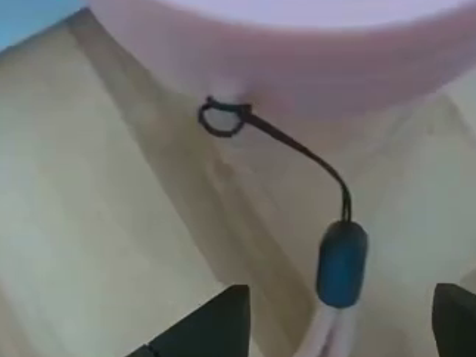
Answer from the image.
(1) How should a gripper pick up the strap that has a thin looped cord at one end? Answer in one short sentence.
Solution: Grip it by the firm end piece rather than the thin cord, so the loop isn't strained.
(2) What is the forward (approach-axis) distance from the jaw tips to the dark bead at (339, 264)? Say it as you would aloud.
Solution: twenty-five millimetres
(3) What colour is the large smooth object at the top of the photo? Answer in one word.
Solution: Pink
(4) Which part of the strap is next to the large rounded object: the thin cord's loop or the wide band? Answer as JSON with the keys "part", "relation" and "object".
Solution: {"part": "thin cord's loop", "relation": "next to", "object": "large rounded object"}
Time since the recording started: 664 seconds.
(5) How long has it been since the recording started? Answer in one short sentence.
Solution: It has been 664 seconds since the recording started.
